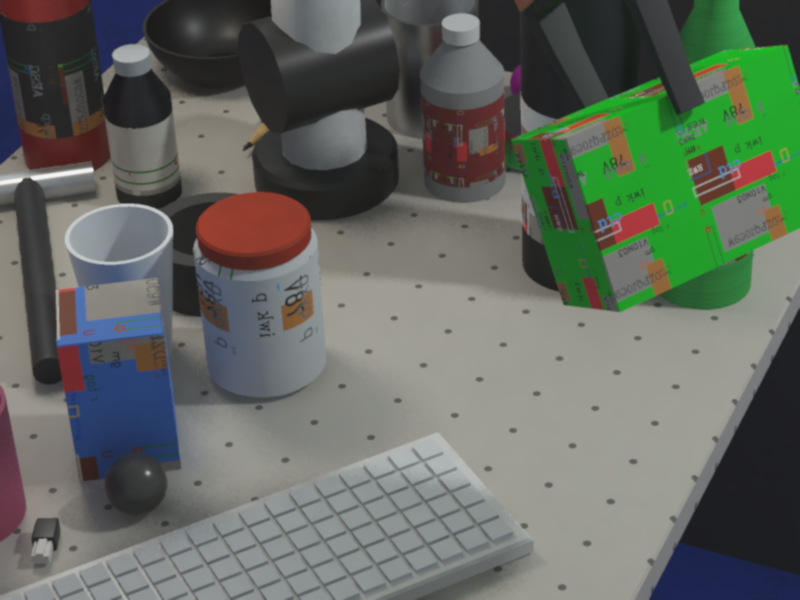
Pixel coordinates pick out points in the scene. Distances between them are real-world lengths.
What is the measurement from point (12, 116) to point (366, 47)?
64.35 inches

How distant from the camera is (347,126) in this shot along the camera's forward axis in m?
1.700

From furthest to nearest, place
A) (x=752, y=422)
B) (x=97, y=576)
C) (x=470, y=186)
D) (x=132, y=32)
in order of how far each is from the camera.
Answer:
(x=132, y=32), (x=752, y=422), (x=470, y=186), (x=97, y=576)

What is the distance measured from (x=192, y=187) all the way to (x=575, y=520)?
20.58 inches

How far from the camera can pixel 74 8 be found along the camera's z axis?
1707mm

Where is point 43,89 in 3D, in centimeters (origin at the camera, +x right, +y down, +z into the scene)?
(-29.6, -17.5, 173.6)

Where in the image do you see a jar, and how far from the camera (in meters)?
[260, 294], 1.469 meters

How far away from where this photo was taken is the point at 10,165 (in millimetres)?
1808

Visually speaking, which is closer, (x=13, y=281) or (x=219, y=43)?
(x=13, y=281)

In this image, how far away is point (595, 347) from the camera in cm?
156.4

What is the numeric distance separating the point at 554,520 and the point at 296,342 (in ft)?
0.767

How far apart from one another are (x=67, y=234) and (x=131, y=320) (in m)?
0.138

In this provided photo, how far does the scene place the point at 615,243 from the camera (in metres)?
1.186

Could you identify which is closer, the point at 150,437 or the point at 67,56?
the point at 150,437

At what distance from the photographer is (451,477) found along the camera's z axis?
1425mm

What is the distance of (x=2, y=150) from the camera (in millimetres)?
3116

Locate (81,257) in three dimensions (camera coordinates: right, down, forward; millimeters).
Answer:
(-228, -30, 1496)

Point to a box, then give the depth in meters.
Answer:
(116, 374), 1.414 meters

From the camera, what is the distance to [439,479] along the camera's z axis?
4.678 ft
